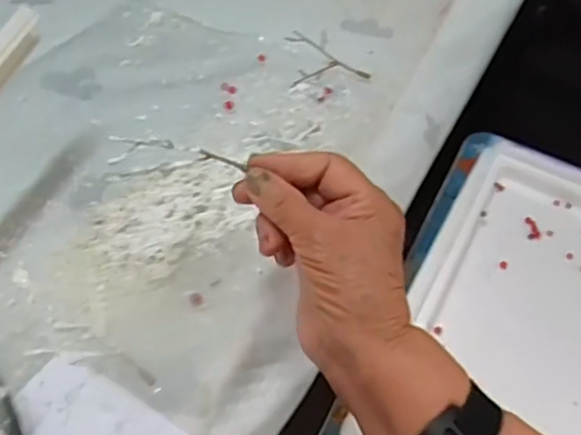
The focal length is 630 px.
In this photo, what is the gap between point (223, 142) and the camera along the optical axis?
20.09 inches

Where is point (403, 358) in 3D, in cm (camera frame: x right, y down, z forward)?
(5.4, 6.7, 30.0)

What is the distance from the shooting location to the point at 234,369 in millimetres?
375

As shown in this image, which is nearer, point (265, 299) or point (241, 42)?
point (265, 299)

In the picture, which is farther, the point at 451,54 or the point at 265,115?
the point at 451,54

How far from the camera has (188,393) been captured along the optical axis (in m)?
0.352

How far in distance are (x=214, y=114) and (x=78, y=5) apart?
0.744 ft

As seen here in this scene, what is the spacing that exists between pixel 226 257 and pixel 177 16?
0.320 m

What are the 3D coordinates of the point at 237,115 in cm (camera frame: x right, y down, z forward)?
(-4.5, -8.6, 53.7)

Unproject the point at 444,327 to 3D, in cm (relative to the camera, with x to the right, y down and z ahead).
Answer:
(15.3, 11.0, 62.5)

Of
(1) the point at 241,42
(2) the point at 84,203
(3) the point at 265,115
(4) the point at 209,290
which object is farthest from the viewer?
(1) the point at 241,42

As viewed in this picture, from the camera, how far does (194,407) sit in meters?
0.349

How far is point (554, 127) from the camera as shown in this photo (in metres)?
0.867

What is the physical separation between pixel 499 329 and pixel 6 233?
0.464m

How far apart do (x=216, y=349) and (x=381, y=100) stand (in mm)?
292

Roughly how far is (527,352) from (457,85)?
275 mm

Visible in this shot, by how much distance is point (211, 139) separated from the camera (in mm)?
511

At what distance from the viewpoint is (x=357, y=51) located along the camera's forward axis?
62.4 centimetres

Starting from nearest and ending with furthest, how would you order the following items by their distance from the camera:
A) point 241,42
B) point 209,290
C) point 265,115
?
point 209,290
point 265,115
point 241,42

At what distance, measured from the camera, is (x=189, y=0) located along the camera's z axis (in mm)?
675

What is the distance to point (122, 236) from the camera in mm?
431

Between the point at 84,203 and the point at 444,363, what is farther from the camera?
the point at 84,203

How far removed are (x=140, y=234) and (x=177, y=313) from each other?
0.248 feet
